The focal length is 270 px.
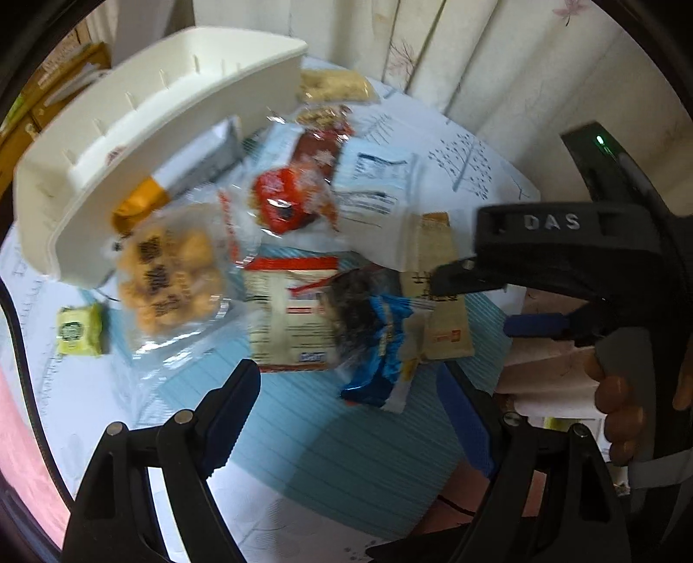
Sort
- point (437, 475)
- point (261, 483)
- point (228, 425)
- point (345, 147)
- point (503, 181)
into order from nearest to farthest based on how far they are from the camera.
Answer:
point (228, 425), point (261, 483), point (437, 475), point (345, 147), point (503, 181)

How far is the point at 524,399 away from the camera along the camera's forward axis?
0.713 metres

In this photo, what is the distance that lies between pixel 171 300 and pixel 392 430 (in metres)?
0.176

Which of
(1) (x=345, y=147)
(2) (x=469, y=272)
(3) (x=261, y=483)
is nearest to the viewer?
(2) (x=469, y=272)

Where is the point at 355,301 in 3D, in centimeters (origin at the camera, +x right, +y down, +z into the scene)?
(0.7, 0.5, 17.3)

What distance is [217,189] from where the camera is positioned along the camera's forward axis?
17.4cm

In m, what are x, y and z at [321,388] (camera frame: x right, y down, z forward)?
(-0.016, 0.066, 0.179)

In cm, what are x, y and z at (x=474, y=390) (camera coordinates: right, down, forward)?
(4.8, 3.6, 8.6)

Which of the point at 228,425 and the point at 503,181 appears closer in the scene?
the point at 228,425

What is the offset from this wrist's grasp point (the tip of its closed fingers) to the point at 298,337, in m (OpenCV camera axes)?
(-0.030, -0.006, 0.041)

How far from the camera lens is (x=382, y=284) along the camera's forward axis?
0.620 feet

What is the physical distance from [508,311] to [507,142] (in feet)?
0.797

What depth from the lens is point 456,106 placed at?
0.937 ft

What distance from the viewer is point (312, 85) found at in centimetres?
24.4

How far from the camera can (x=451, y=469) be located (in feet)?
0.571

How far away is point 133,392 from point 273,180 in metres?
0.191

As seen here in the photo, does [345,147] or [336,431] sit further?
[345,147]

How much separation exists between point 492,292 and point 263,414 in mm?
222

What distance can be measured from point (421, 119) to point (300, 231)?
0.847 ft

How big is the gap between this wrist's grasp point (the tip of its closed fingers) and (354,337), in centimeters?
4.2

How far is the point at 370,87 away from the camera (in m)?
0.258

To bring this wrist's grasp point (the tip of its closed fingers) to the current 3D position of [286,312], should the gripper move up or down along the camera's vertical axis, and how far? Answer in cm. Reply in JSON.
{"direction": "up", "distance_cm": 2.3}

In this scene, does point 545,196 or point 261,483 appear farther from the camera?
point 545,196

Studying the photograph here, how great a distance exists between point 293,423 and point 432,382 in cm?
10.8

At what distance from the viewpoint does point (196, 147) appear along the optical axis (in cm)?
16.5

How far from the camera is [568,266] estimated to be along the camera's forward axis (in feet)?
0.255

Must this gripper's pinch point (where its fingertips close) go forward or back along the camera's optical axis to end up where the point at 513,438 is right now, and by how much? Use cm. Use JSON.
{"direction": "back", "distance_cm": 7.1}
